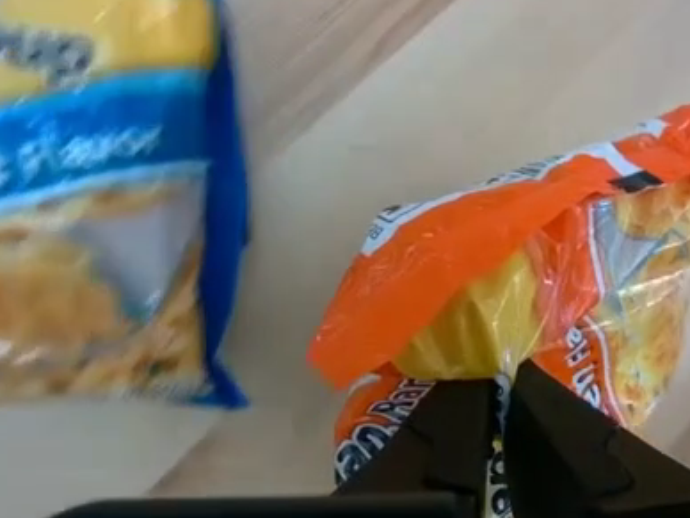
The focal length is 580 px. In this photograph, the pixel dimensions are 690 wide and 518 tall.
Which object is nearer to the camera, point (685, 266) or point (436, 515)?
point (436, 515)

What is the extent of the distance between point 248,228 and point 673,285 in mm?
114

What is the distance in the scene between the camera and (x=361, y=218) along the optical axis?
179 mm

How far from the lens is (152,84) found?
0.124 metres

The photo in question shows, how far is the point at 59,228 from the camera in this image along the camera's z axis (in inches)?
4.72

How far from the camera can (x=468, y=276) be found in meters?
0.089

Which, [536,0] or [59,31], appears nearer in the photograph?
[59,31]

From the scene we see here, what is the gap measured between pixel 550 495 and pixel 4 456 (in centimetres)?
14.8

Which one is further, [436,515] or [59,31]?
[59,31]

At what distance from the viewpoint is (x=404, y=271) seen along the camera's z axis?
9.2cm

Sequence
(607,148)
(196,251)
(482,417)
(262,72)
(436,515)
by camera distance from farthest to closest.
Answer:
(262,72) > (196,251) > (607,148) > (482,417) > (436,515)

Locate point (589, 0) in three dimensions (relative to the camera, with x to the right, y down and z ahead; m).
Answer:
(0.085, -0.090, 0.193)

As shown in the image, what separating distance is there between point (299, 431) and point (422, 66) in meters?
0.119

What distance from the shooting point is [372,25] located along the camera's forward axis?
17.6 centimetres

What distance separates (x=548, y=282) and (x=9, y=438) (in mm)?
144

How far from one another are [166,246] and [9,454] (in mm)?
78

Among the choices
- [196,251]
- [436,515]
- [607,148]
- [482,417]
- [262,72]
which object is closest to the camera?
[436,515]

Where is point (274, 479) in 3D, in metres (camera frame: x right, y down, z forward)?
(-0.021, 0.067, 0.177)

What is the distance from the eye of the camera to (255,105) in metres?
0.170

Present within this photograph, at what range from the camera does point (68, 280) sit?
0.123m

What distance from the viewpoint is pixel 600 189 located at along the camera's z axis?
0.104 m

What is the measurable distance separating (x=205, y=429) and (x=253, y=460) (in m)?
0.017

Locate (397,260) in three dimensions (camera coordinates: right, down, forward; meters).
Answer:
(0.009, 0.000, 0.094)
